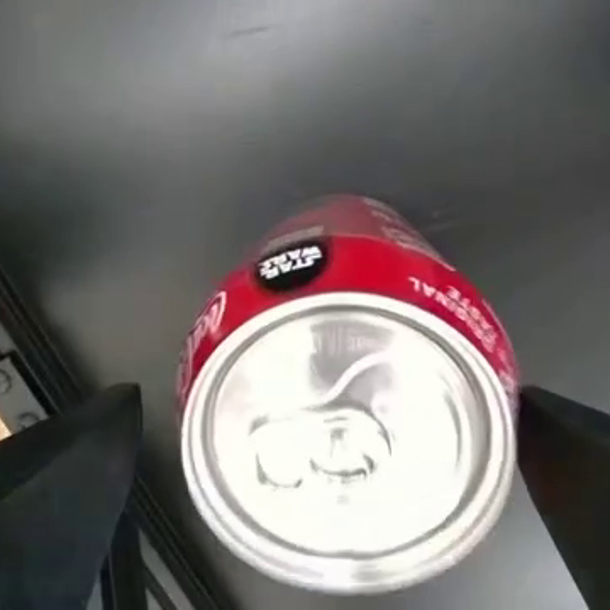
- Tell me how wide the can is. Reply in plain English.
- About 60 mm, judging by the image.
